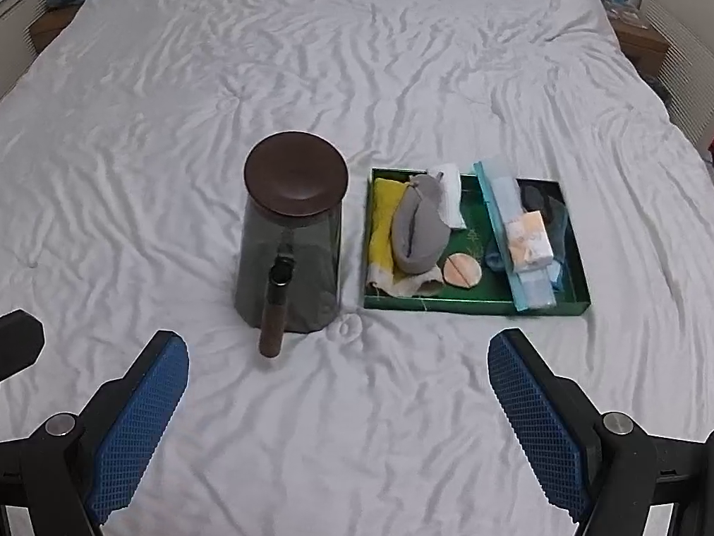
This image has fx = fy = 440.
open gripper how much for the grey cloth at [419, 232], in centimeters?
7.7
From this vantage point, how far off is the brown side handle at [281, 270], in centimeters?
43.0
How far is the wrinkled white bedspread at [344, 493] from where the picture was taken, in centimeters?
40.5
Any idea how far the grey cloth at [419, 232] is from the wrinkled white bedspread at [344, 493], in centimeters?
35.1
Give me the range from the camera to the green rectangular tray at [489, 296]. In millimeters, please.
561
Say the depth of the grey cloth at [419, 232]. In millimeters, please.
591
